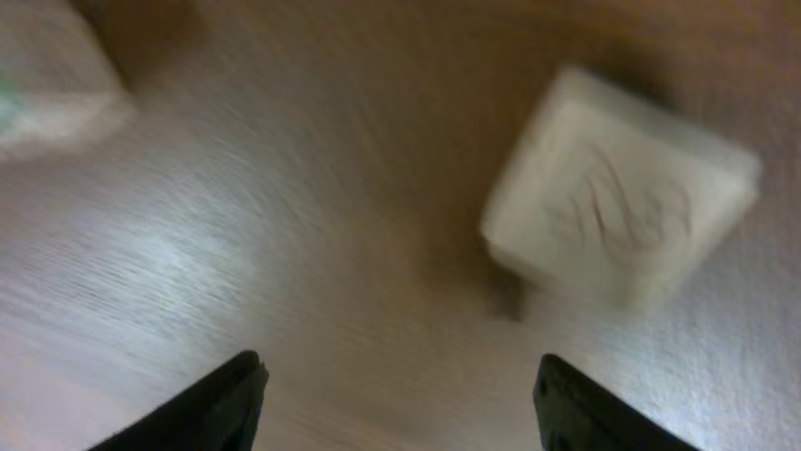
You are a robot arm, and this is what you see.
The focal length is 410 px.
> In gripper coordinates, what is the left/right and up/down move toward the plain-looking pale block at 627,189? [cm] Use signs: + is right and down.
(5.2, -4.0)
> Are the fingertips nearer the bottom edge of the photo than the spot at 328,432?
no
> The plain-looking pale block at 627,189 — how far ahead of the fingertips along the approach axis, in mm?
15
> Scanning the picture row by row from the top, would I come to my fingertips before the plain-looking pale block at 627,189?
no
